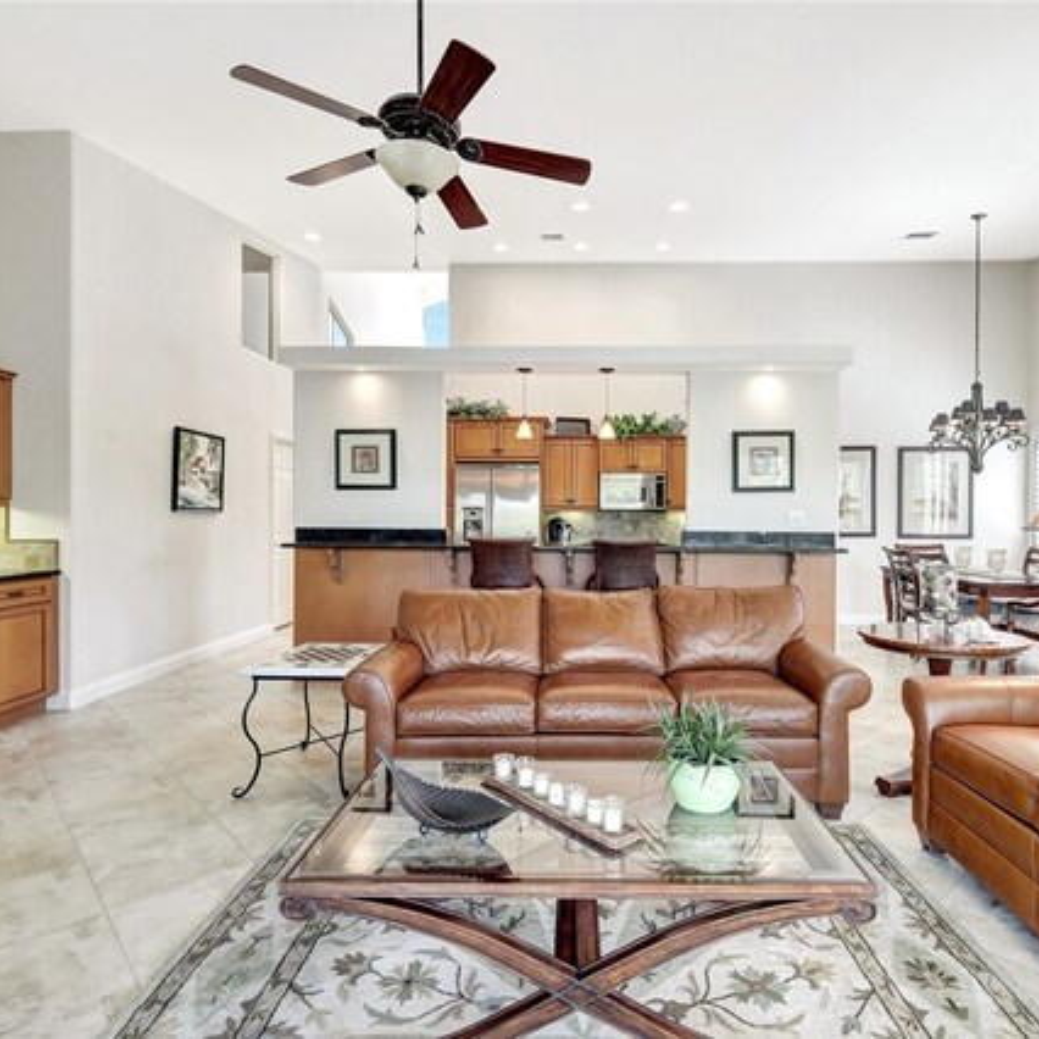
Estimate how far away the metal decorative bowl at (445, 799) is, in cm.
189.2
